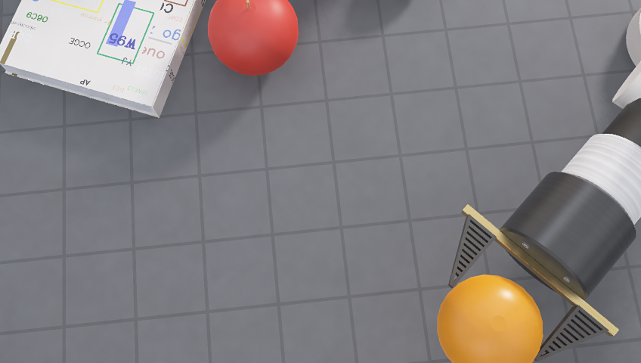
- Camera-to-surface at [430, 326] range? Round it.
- 55 centimetres
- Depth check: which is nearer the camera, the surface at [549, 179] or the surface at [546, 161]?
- the surface at [549, 179]
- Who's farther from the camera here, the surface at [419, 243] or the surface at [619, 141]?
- the surface at [419, 243]
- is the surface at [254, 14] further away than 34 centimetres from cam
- yes
